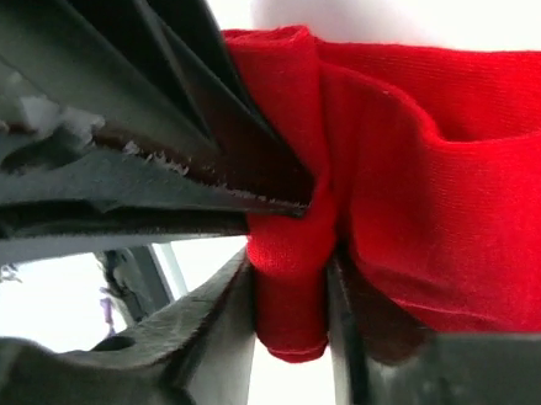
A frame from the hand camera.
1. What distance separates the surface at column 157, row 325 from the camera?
8.7 centimeters
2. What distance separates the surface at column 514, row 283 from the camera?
10.6 centimeters
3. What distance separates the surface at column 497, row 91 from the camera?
9.6 centimeters
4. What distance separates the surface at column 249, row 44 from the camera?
10.9 centimeters
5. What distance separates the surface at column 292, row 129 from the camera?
11.7 centimeters
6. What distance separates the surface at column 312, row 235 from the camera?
12.3 centimeters
